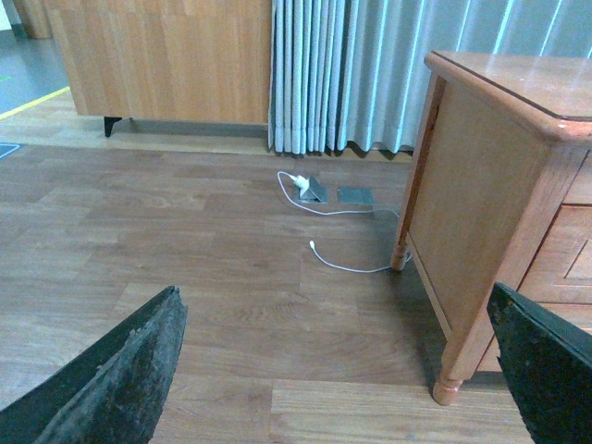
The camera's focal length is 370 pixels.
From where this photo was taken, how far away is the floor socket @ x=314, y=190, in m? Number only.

1.305

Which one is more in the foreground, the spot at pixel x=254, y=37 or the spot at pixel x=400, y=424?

spot at pixel x=400, y=424

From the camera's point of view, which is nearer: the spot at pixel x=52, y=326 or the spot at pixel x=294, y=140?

spot at pixel x=52, y=326

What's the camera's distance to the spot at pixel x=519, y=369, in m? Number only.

0.087

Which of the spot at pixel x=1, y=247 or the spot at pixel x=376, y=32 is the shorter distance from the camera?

spot at pixel x=1, y=247

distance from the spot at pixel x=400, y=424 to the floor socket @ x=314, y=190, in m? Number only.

0.831

